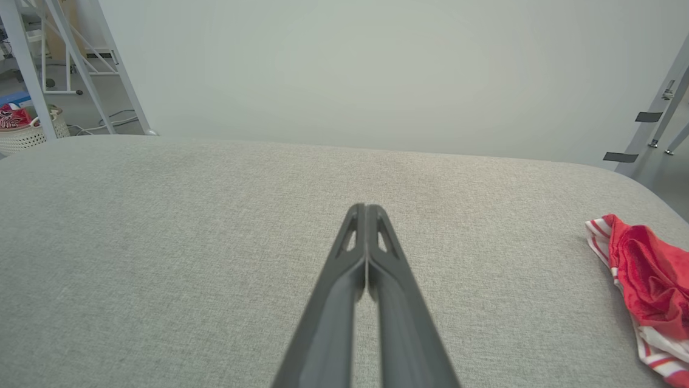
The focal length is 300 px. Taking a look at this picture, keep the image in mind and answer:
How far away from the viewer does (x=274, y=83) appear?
67.7 cm

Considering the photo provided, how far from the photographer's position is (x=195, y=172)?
0.42 meters

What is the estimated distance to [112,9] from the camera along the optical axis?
653 mm

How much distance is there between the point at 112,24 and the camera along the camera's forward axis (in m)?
0.68

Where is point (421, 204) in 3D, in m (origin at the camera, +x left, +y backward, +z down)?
(-0.091, -0.351, 0.012)

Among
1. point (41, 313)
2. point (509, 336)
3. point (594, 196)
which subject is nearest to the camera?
point (509, 336)

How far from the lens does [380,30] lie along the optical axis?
1.841ft

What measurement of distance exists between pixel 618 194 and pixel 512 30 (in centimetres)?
33.2

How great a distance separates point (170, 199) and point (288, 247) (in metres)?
0.18

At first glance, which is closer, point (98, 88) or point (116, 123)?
point (116, 123)

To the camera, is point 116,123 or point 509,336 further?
point 116,123

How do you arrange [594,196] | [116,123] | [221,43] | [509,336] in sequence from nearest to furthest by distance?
[509,336]
[594,196]
[221,43]
[116,123]

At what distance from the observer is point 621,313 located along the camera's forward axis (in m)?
0.24

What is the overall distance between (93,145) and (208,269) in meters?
0.42

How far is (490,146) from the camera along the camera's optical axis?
25.72 inches

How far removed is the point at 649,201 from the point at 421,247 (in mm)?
344

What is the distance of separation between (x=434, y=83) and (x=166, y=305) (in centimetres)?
57.6

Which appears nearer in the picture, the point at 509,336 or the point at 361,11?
the point at 509,336

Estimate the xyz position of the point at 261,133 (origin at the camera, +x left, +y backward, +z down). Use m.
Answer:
(0.212, -0.769, -0.156)

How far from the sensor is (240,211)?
0.34m

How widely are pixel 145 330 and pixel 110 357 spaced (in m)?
0.03

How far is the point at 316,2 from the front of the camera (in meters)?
0.56

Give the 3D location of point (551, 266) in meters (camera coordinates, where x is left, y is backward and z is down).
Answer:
(-0.197, -0.276, 0.069)
